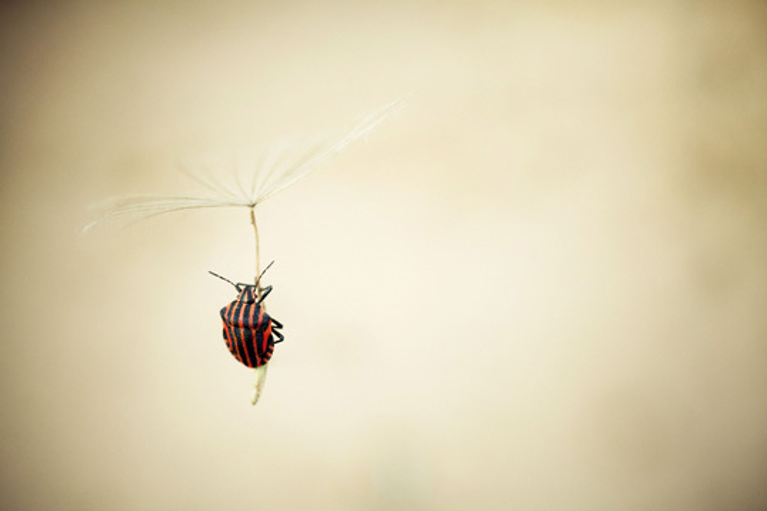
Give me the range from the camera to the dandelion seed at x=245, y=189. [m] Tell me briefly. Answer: The estimated depth of the dandelion seed at x=245, y=189 from the camera is 0.055m.
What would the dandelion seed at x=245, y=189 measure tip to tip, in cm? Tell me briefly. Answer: The estimated length of the dandelion seed at x=245, y=189 is 4.3cm.
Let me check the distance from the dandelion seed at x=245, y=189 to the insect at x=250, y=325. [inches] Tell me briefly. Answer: From the dandelion seed at x=245, y=189 to the insect at x=250, y=325 it is 0.7in.
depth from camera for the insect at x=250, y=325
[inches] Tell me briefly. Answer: The insect at x=250, y=325 is at a depth of 2.0in.
